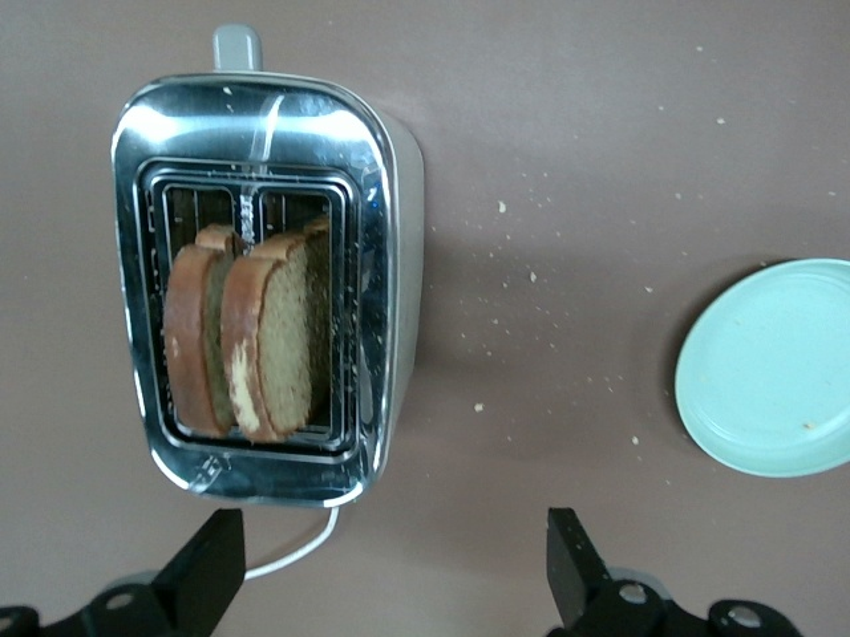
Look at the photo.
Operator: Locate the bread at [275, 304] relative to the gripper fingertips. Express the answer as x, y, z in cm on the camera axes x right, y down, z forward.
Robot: -6.5, -7.2, 8.6
